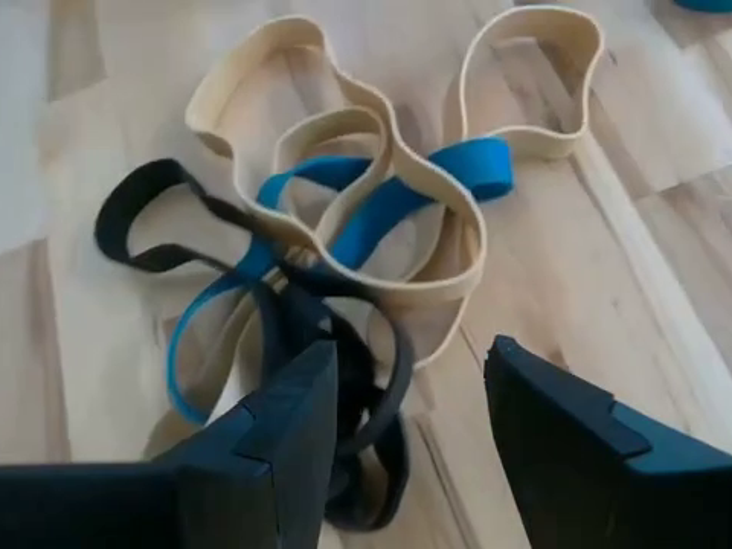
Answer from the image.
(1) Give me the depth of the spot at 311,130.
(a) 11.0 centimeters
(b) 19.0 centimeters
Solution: (b) 19.0 centimeters
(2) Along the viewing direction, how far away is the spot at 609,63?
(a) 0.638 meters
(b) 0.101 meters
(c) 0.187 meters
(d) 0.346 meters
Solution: (c) 0.187 meters
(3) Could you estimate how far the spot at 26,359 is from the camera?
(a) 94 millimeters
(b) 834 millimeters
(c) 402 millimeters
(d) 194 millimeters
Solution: (d) 194 millimeters
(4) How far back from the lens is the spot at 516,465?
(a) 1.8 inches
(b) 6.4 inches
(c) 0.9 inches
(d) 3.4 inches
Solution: (d) 3.4 inches
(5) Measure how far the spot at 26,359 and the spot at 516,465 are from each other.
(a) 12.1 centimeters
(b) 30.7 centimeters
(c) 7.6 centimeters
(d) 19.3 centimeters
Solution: (d) 19.3 centimeters
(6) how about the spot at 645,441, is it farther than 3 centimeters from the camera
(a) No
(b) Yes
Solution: (b) Yes
